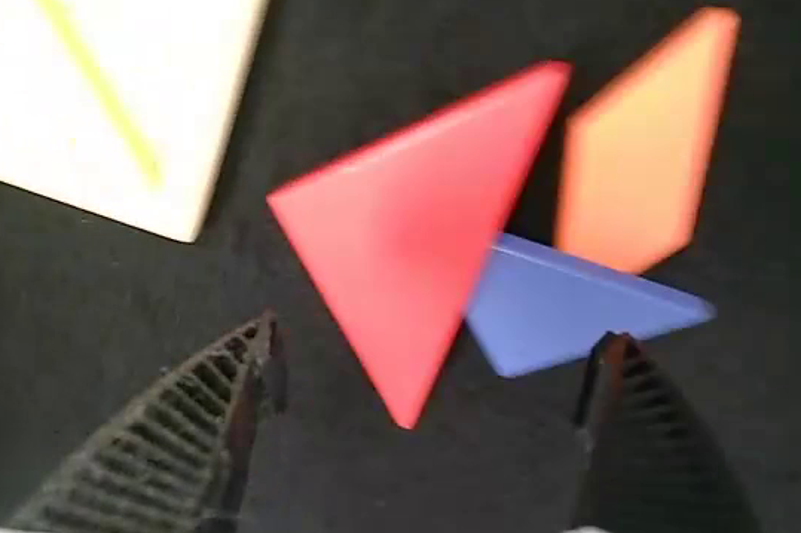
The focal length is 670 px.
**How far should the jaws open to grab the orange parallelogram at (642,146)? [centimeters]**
Best guess: 3.2cm.

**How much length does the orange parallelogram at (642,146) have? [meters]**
I make the orange parallelogram at (642,146) about 0.051m.

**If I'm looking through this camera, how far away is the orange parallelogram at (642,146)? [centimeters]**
Somewhere near 14.8cm.

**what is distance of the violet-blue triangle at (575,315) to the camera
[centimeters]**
15.7cm from the camera.

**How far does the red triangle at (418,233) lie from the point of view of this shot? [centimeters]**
Around 15.2cm.

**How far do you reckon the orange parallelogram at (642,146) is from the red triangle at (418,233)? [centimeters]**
It's about 5.2cm.

